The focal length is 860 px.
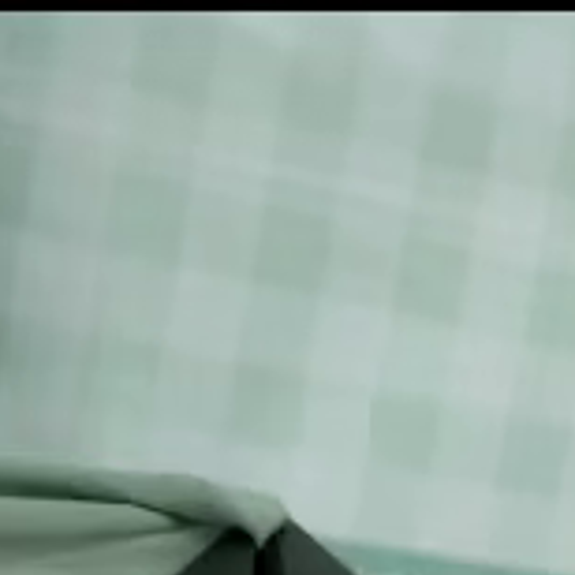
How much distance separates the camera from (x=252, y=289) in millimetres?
470

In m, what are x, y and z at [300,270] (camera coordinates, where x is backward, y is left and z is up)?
(-0.477, -0.007, 0.009)

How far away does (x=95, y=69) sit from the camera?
0.46 m

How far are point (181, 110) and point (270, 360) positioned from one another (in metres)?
0.14

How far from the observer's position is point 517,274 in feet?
1.66

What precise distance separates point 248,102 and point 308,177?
5.1 cm

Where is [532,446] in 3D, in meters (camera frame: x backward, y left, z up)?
(-0.503, -0.144, -0.094)

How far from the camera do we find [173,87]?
466mm

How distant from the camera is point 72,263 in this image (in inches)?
17.68

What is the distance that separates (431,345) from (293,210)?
0.361ft

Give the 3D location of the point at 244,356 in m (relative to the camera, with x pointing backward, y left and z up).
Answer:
(-0.467, 0.024, -0.038)

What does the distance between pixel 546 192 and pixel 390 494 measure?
198 mm

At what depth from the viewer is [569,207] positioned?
0.51m

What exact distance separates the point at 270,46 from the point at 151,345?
174mm

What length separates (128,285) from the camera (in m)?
0.46

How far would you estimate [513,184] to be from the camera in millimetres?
506

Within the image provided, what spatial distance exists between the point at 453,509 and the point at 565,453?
7.7 cm

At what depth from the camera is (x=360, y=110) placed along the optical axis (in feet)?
1.60
